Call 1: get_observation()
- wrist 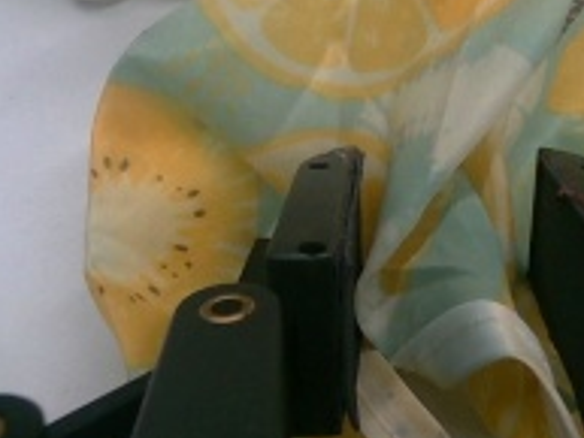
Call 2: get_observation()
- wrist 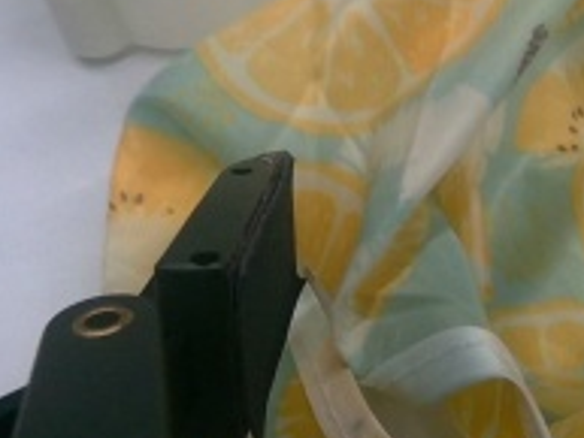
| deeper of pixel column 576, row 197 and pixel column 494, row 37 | Pixel column 576, row 197. |
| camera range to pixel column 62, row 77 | 15.6 cm. |
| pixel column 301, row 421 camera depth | 9.5 cm. |
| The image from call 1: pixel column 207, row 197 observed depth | 9.8 cm. |
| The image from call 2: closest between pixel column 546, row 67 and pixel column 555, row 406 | Pixel column 555, row 406. |
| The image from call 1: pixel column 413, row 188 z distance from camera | 8.0 cm. |
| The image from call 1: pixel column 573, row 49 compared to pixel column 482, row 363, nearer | Pixel column 482, row 363. |
